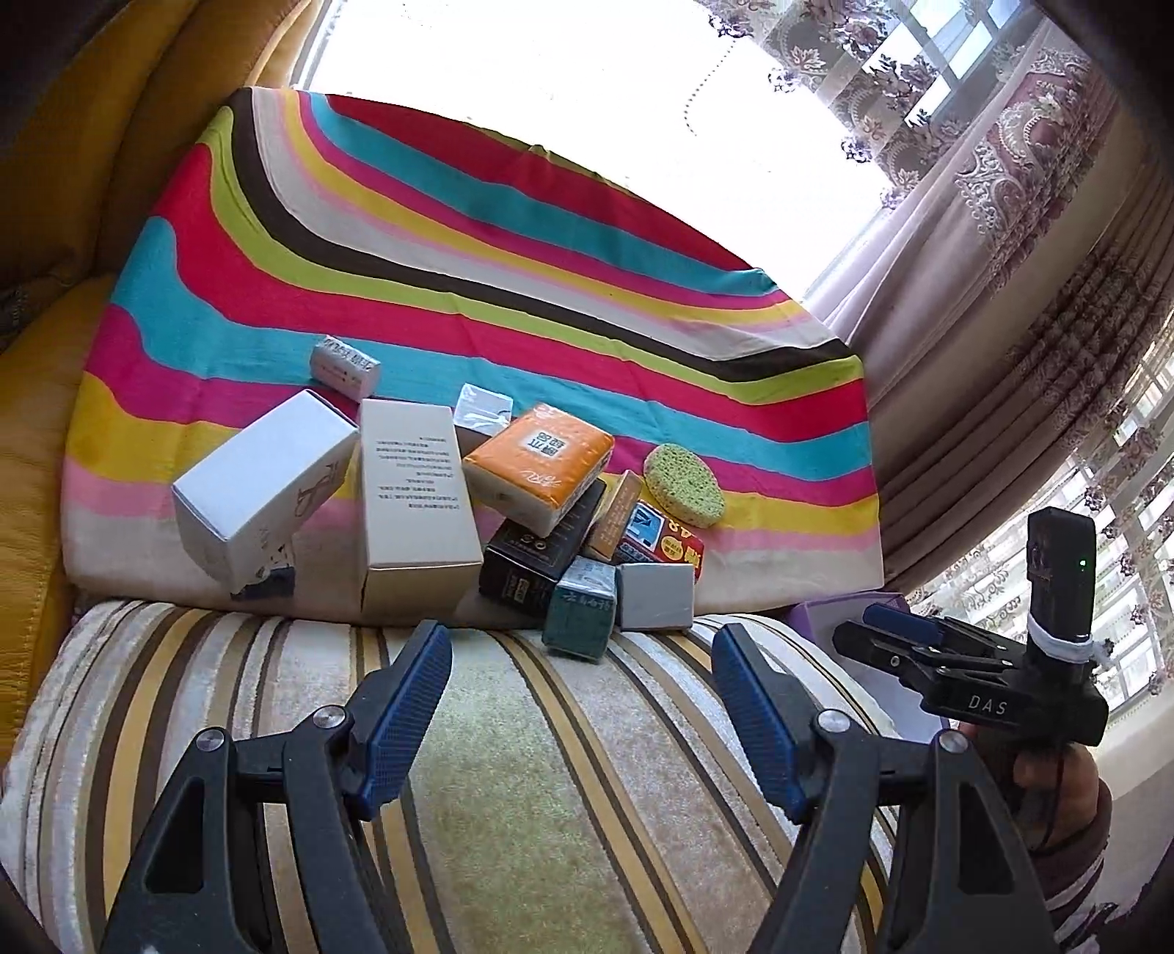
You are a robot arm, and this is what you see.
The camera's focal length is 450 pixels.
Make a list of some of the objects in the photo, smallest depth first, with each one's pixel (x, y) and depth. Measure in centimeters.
- small white box: [248, 497]; 12.7 cm
- beige cardboard box: [423, 551]; 17.1 cm
- dark green box: [580, 621]; 18.1 cm
- black box: [521, 569]; 20.6 cm
- orange tissue pack: [533, 471]; 20.6 cm
- small white box: [653, 596]; 22.4 cm
- small white box: [348, 370]; 23.9 cm
- small white box: [480, 414]; 24.4 cm
- brown box: [607, 529]; 25.8 cm
- red yellow box: [649, 535]; 27.7 cm
- green round sponge: [687, 489]; 35.0 cm
- purple box: [815, 621]; 37.4 cm
- colorful striped cloth: [450, 253]; 44.3 cm

